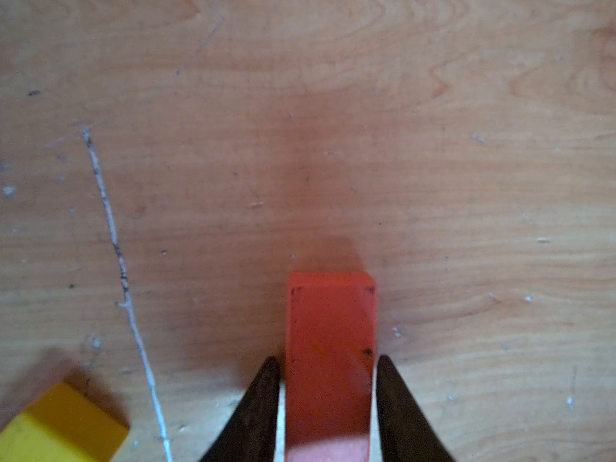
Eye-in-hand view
Operator: What's the depth to the spot at (44, 185)?
1. 2 inches 2. 4 inches
Robot: 2. 4 inches
Operator: the depth at the spot at (29, 287), in inches? A rough figure will do.
Robot: 4 inches
Operator: What's the distance from my viewpoint to the spot at (600, 53)?
1. 2 inches 2. 4 inches
Robot: 2. 4 inches
Operator: Distance of the spot at (44, 185) relative to the spot at (186, 370)?
1. 3 inches 2. 2 inches
Robot: 1. 3 inches
Operator: Could you estimate how far the spot at (381, 35) is from the camera?
1. 2 inches 2. 3 inches
Robot: 2. 3 inches
